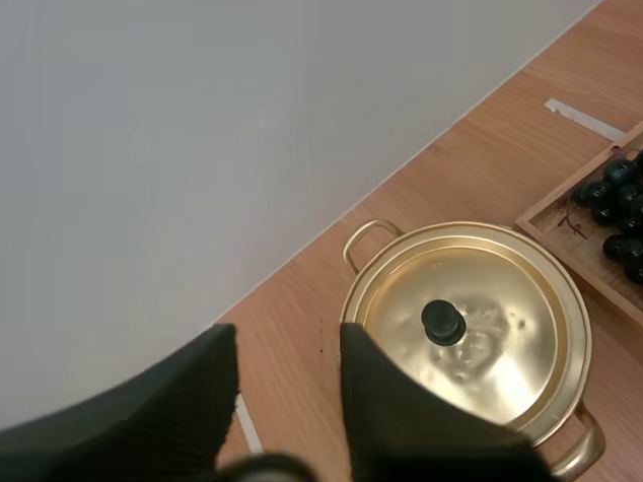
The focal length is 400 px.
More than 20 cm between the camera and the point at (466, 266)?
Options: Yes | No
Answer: Yes
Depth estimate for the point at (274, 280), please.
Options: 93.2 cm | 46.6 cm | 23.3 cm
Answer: 46.6 cm
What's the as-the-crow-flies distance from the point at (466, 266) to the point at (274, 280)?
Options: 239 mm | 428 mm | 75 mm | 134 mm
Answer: 239 mm
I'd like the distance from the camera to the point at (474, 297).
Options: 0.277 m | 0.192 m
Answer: 0.277 m
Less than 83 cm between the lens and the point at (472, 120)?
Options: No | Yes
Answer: Yes
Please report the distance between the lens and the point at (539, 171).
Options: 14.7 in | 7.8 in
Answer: 14.7 in
